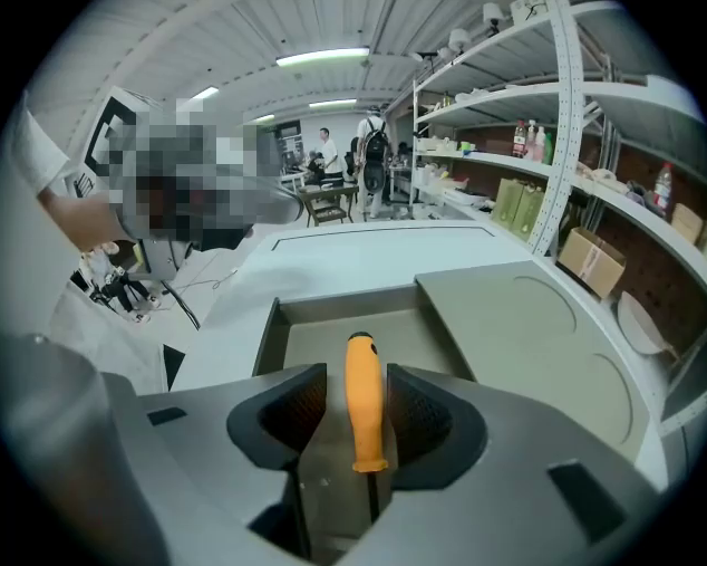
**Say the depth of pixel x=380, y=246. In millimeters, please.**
about 305 millimeters

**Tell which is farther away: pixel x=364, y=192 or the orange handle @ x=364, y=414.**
pixel x=364, y=192

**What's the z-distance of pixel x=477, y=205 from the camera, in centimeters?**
about 108.0 centimeters

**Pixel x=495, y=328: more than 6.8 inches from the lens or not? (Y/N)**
N

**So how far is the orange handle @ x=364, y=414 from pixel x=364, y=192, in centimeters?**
about 291.6 centimeters

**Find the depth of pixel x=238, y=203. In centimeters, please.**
about 10.5 centimeters

